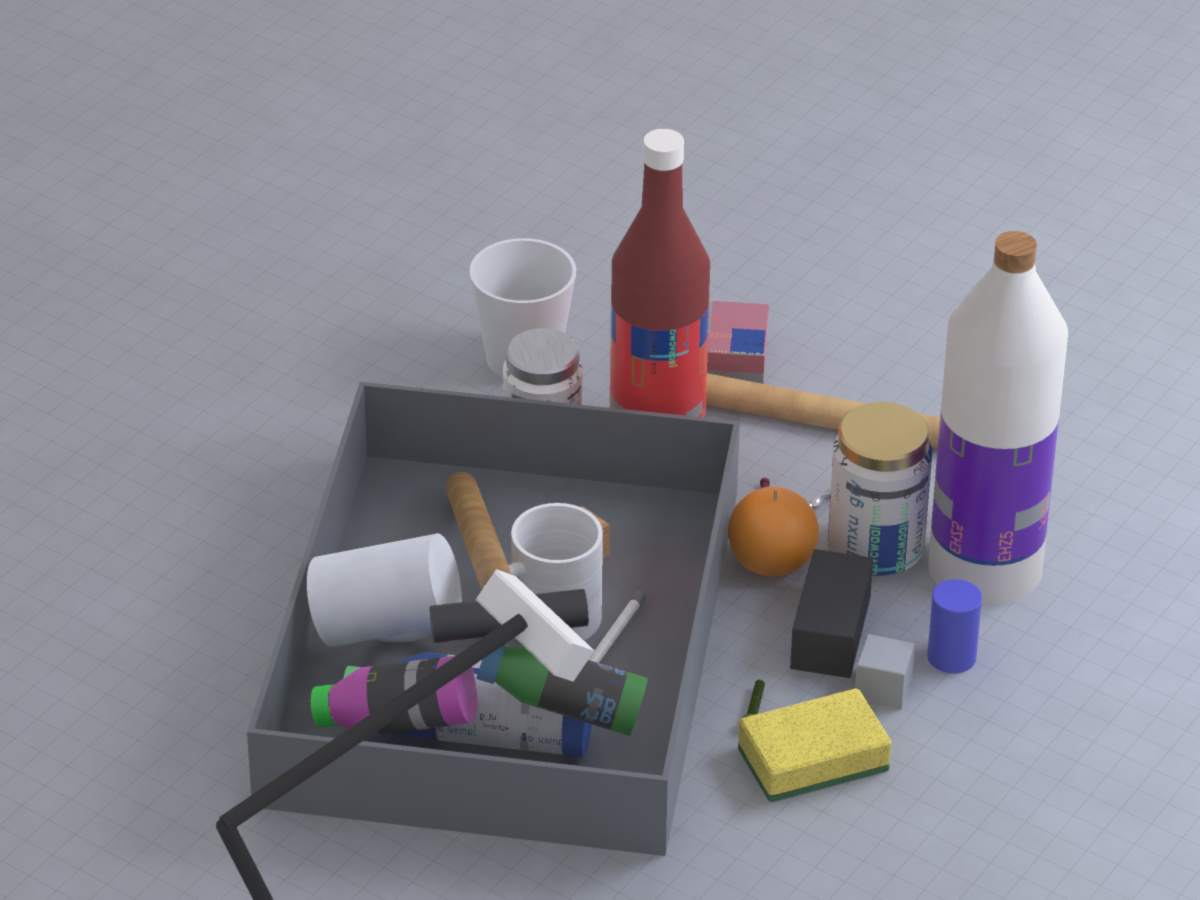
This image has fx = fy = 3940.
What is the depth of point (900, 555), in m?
3.012
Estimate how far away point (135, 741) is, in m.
2.882
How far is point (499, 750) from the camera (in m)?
2.874
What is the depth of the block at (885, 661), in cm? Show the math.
Actual size ≈ 4.9 cm
Edges: (877, 704), (890, 638)
Apparent size = √((890 - 877)² + (704 - 638)²) = 67 px
Depth = focal length × actual size / apparent size = 3940 × 4.9 / 67 = 288.1 cm
